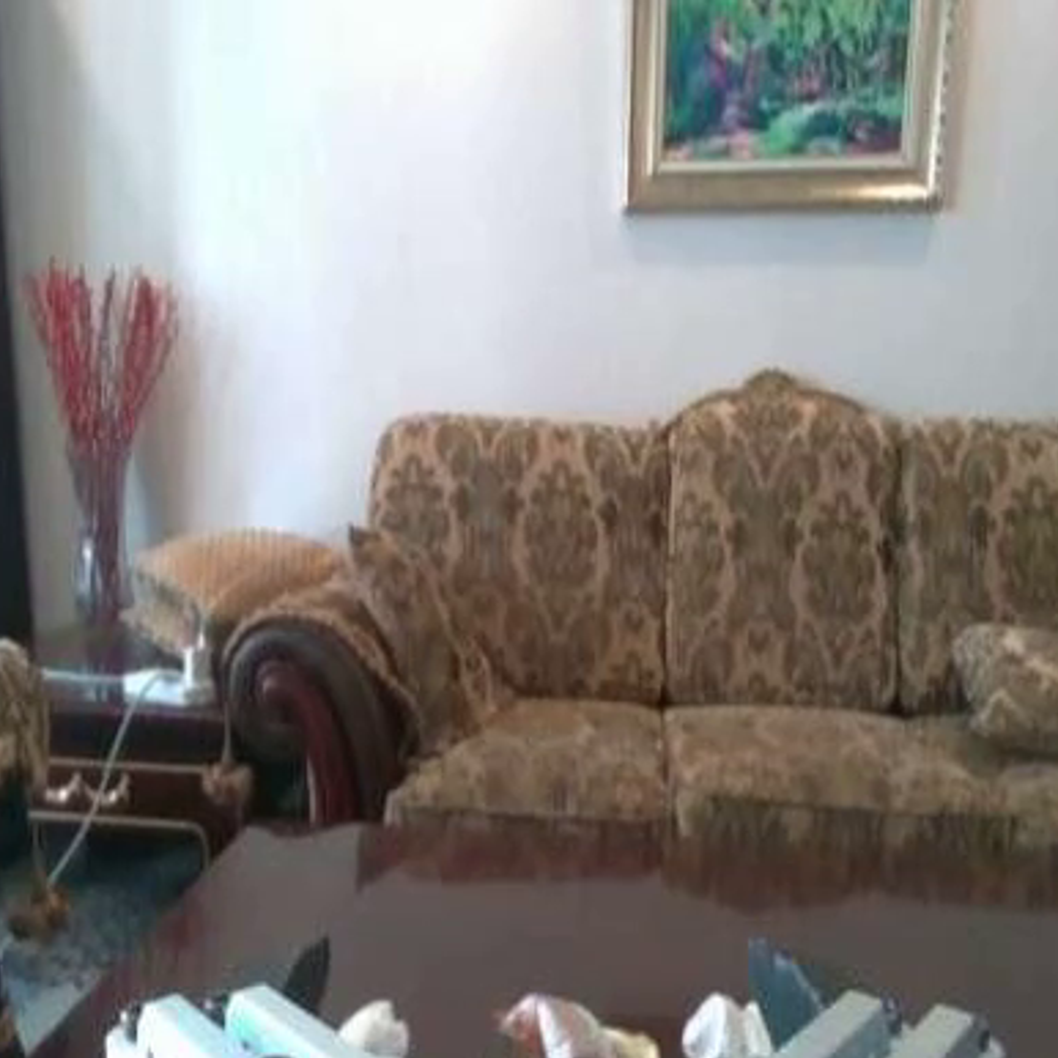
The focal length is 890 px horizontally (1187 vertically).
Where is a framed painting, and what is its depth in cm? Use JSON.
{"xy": [768, 102], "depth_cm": 221.8}
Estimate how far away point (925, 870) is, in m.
1.067
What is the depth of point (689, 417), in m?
2.141
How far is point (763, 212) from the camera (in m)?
2.271
